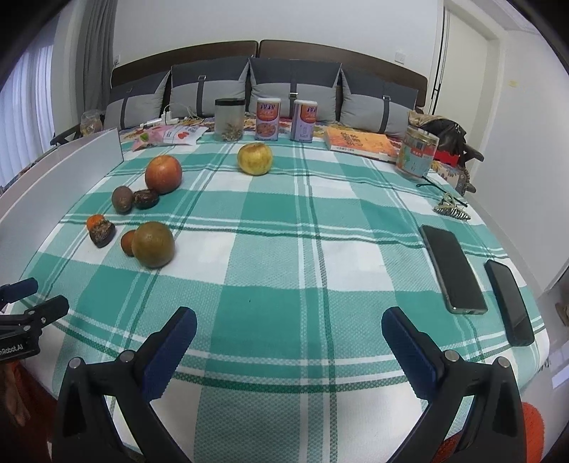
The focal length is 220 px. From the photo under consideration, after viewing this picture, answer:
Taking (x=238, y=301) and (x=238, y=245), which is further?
(x=238, y=245)

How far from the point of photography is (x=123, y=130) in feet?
3.493

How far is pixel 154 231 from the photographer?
19.0 cm

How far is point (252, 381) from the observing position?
0.458 feet

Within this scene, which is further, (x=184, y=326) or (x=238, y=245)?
(x=238, y=245)

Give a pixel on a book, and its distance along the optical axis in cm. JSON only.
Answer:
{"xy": [359, 144], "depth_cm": 54.5}

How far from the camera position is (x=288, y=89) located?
1.091 metres

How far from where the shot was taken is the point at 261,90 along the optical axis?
110.8 centimetres

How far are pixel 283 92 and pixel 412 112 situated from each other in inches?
34.58

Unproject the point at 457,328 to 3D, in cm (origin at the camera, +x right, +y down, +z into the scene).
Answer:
(18.9, 9.4, 17.6)

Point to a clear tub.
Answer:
(418, 157)

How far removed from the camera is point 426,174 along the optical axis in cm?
45.2

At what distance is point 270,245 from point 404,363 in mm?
197

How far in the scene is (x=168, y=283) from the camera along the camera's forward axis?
0.196 m

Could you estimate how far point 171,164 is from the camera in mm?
302

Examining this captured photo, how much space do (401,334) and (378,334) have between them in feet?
0.360

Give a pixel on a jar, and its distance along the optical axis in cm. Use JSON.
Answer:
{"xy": [229, 119], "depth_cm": 50.0}

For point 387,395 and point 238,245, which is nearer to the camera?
point 387,395

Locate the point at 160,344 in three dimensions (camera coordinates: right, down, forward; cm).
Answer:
(-5.0, 3.9, 6.9)

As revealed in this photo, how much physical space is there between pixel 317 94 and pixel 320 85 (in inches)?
2.72
